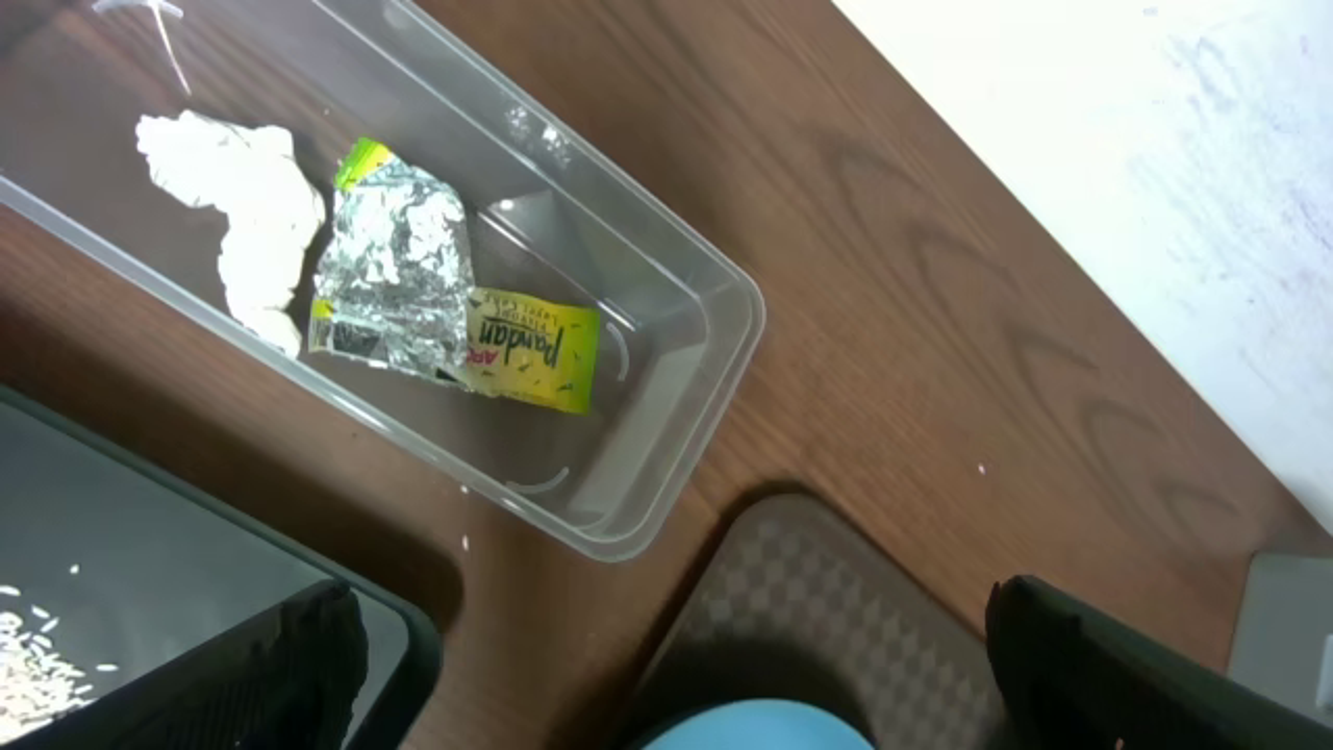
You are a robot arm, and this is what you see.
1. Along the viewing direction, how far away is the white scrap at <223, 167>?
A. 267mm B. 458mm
A.
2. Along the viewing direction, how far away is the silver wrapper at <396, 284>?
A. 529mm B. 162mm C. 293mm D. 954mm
C.
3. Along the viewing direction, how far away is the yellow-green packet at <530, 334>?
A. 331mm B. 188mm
A.
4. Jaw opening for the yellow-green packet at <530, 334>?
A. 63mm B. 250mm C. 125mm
A.
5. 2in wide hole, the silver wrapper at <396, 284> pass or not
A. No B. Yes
A.
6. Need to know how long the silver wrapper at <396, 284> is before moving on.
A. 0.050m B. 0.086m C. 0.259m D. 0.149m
B.
